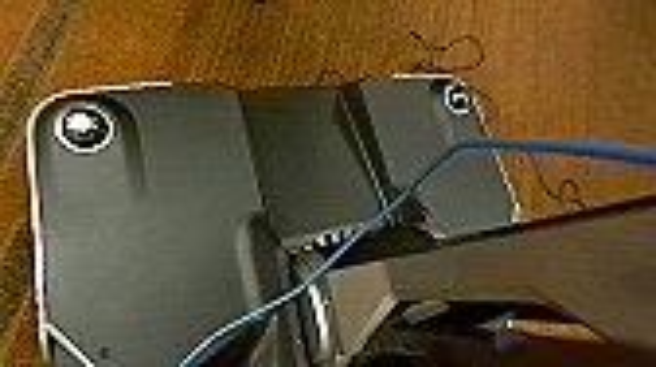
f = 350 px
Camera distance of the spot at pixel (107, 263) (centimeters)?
36.2 cm.
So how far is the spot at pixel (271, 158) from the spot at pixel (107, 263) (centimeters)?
22.6 cm.
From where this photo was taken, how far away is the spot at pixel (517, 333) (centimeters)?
18.9 cm.
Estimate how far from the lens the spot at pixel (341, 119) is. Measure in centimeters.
55.8 cm.
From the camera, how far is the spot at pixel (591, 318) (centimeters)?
13.4 cm.
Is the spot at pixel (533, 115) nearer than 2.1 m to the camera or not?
Yes.
